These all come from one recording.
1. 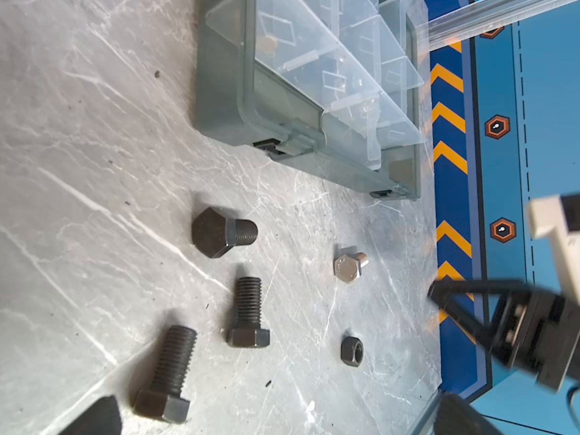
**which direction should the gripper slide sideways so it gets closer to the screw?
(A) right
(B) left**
B

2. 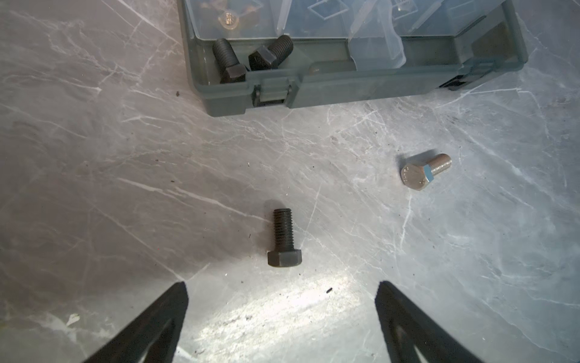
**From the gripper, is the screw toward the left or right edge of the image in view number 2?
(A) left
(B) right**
B

